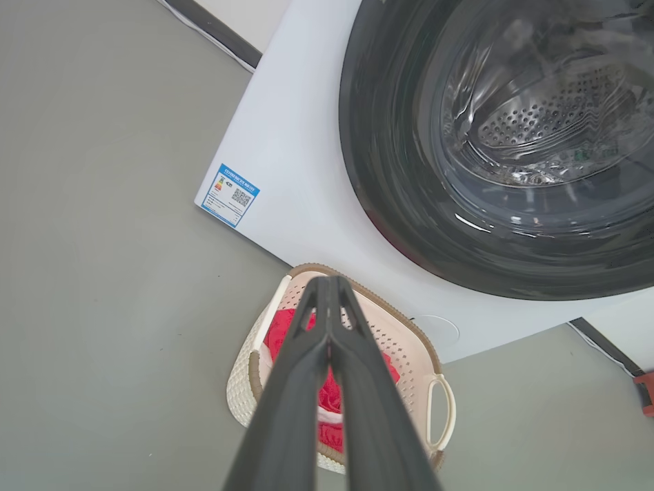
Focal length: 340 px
- which nearer the basket at (406, 349) vs pixel (443, 353): the basket at (406, 349)
- distance camera to pixel (361, 209): 53 centimetres
- proximity winner pixel (401, 143) vs the blue-edged label at (230, 195): pixel (401, 143)
- depth at pixel (216, 169): 57 centimetres
- Distance (pixel (443, 353), the blue-edged label at (230, 195)): 54 centimetres
- pixel (477, 371) camera range: 87 centimetres
